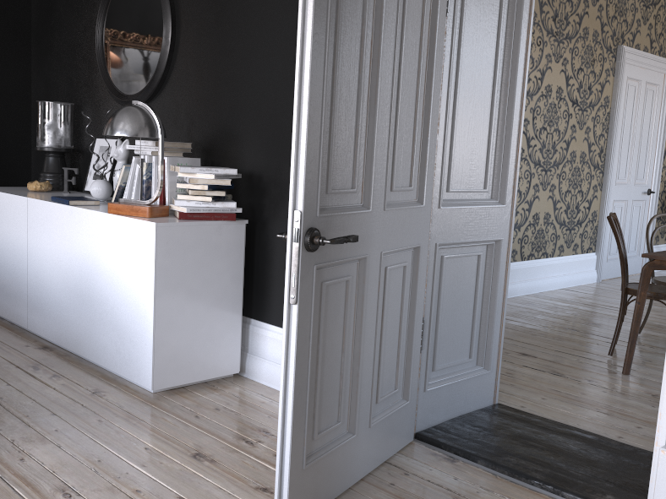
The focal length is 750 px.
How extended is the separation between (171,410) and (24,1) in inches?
155

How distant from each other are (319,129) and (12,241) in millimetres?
3199

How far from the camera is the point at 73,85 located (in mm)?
5473

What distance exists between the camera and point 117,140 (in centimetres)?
456

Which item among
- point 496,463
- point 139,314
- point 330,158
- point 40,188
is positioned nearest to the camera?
point 330,158

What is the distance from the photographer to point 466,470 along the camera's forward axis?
3.09m

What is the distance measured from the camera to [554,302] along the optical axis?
694 cm

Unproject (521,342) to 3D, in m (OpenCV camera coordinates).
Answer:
(1.34, 0.66, 5.35)

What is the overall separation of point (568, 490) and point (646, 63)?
267 inches

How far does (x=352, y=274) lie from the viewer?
106 inches

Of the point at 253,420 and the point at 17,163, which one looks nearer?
the point at 253,420

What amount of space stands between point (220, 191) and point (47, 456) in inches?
61.0

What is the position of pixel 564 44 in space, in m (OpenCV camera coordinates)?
(2.20, -1.95, 7.21)

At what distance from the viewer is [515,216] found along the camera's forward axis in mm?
7018

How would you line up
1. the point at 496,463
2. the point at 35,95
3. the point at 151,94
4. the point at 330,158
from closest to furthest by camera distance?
the point at 330,158 < the point at 496,463 < the point at 151,94 < the point at 35,95

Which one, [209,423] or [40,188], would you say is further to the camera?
[40,188]

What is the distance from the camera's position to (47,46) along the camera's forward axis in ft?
18.8

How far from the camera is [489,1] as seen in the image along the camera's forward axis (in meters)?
3.47

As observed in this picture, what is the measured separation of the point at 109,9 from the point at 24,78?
4.49 feet

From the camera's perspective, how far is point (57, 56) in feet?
18.5

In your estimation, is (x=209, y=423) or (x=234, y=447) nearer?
(x=234, y=447)

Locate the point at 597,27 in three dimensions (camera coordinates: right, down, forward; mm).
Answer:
(2649, -2230, 7617)

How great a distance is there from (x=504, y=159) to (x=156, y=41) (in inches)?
90.4
